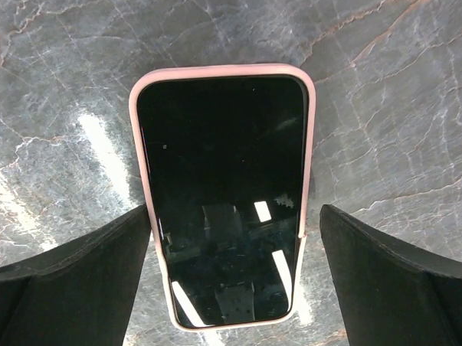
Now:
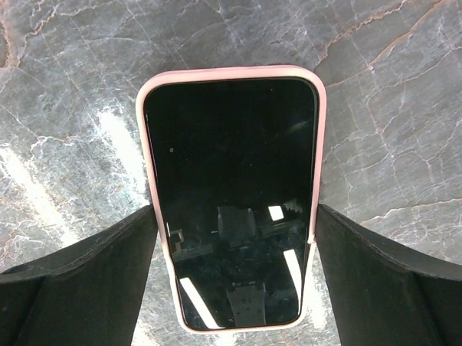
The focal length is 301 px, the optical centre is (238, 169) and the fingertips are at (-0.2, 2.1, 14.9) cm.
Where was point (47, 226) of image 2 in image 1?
[34, 230]
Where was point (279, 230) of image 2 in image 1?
[267, 231]
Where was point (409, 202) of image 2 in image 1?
[392, 194]
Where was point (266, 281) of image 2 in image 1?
[256, 278]
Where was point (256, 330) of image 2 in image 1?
[247, 326]
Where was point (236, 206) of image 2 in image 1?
[229, 202]
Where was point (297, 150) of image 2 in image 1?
[288, 146]
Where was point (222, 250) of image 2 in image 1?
[211, 252]
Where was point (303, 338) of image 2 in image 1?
[293, 332]
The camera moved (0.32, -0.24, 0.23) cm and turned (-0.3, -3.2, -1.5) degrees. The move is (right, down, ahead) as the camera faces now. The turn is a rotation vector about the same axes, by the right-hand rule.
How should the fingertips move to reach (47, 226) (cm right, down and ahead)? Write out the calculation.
Same point in image 1: (34, 230)
Lens distortion: small
Without the rotation = (34, 230) rotated by (0.3, 3.2, 1.5) degrees = (56, 221)
Parallax in x = 56 - 47 = 9 px, too small to triangulate
Estimated depth ≈ 15.5 cm
Right of the camera ≈ -10.0 cm
Down from the camera ≈ 3.0 cm
From the fingertips = (right, down, depth) - fingertips = (-10.0, 3.0, 15.5) - (-0.2, 2.1, 14.9) = (-9.8, 0.9, 0.6) cm
Between the fingers? no
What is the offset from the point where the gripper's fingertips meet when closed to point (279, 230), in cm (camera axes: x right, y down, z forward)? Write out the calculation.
Same point in image 1: (267, 231)
Lens distortion: small
Without the rotation = (267, 231) rotated by (0.3, 3.2, 1.5) degrees = (282, 231)
Parallax in x = 282 - 279 = 3 px, too small to triangulate
Estimated depth ≈ 14.7 cm
Right of the camera = (x - centre x) · depth / focal length = (279 - 238) · 14.7 / 301 = 2.0 cm
Down from the camera = (y - centre y) · depth / focal length = (230 - 169) · 14.7 / 301 = 3.0 cm
From the fingertips = (right, down, depth) - fingertips = (2.0, 3.0, 14.7) - (-0.2, 2.1, 14.9) = (2.2, 0.9, -0.2) cm
Between the fingers? maybe
